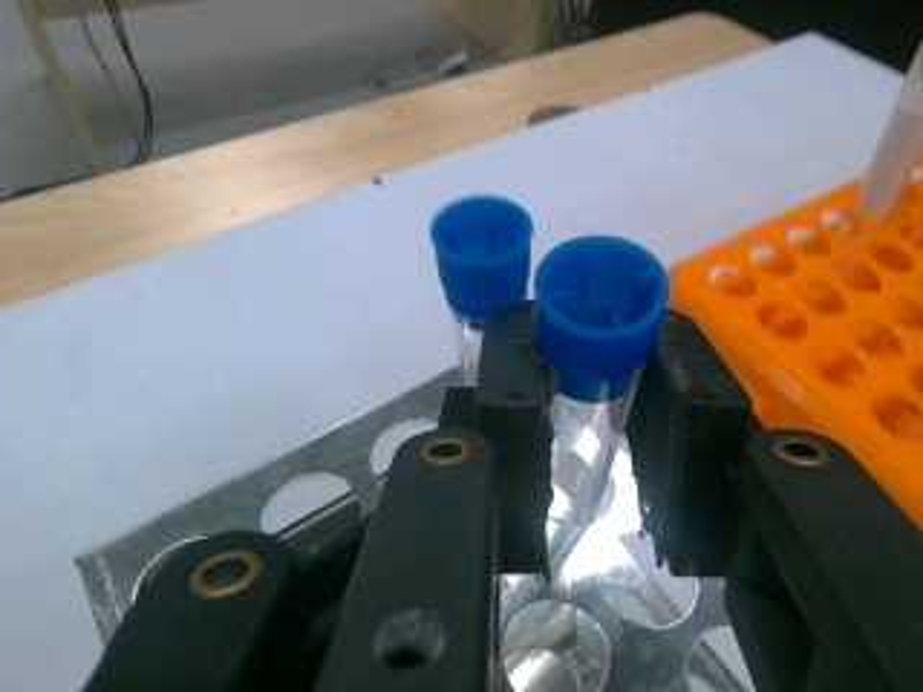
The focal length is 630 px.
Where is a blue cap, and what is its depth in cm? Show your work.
Location: (483, 223)
Edges: (481, 197), (481, 324)
Apparent size = 324 - 197 = 127 px
Actual size: about 1.9 cm
Distance from the camera = focal length * actual size / apparent size = 630 * 1.9 / 127 = 9.4 cm
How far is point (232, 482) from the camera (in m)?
0.201
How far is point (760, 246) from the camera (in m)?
0.233
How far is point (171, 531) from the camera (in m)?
0.188
